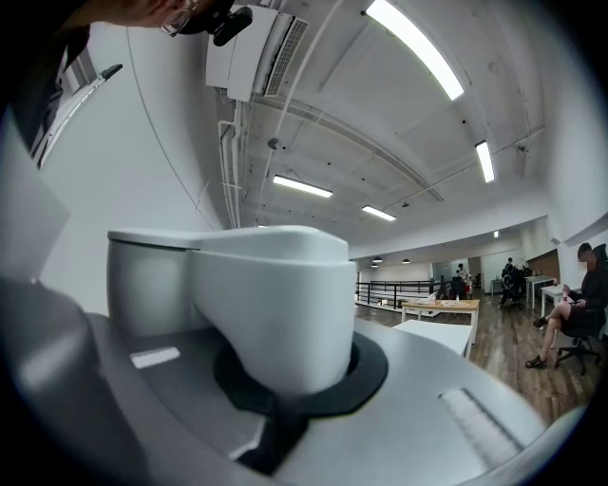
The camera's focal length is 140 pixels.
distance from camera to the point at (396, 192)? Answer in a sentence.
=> The point at (396, 192) appears at a camera distance of 3.487 metres.
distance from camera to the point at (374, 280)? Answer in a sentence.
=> The point at (374, 280) appears at a camera distance of 5.984 metres.
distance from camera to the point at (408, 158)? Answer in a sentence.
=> The point at (408, 158) appears at a camera distance of 2.178 metres.
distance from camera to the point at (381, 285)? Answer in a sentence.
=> The point at (381, 285) appears at a camera distance of 4.957 metres.
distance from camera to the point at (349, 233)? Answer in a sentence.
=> The point at (349, 233) appears at a camera distance of 6.611 metres.
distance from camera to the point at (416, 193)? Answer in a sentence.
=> The point at (416, 193) appears at a camera distance of 2.548 metres.
